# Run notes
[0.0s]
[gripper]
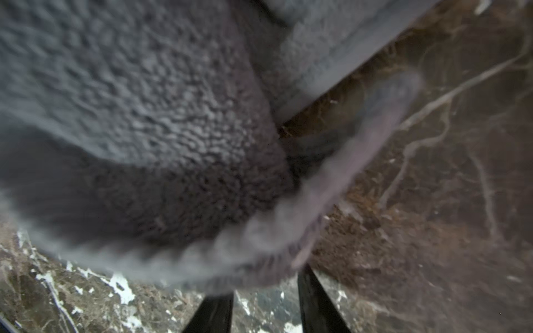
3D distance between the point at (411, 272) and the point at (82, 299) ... 280mm
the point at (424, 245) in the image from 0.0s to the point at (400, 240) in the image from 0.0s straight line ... 10mm
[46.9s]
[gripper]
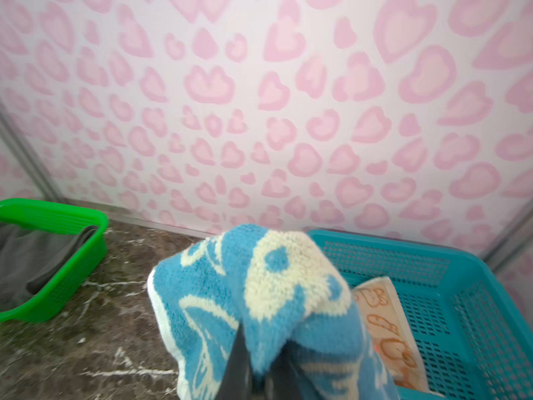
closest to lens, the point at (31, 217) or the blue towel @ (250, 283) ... The blue towel @ (250, 283)
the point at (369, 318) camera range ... 453mm
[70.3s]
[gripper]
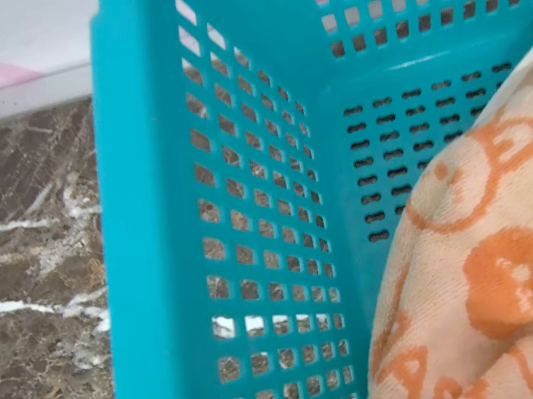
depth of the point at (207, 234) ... 124mm
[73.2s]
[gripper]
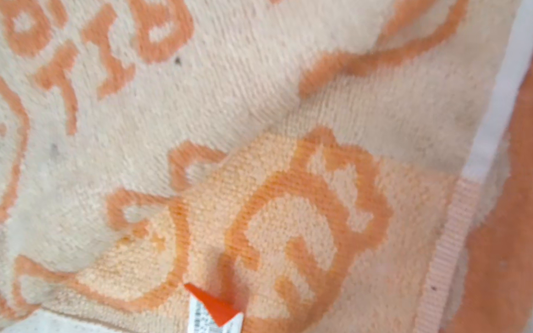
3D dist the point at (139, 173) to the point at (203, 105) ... 24mm
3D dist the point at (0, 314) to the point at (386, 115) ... 128mm
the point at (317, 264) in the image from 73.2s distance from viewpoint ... 101mm
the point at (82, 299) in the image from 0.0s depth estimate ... 185mm
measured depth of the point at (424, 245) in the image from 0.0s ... 87mm
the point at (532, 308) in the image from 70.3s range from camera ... 127mm
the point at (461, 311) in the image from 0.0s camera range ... 86mm
